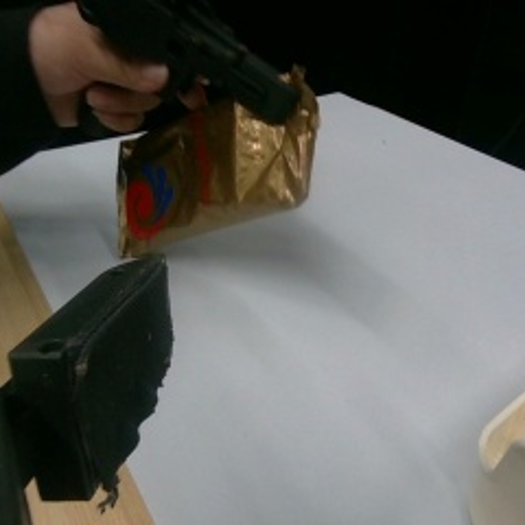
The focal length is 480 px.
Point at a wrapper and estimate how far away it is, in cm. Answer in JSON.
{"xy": [217, 169], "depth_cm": 31.4}
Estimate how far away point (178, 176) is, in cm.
33.3
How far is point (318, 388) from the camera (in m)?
0.29
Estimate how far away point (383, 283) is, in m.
0.37
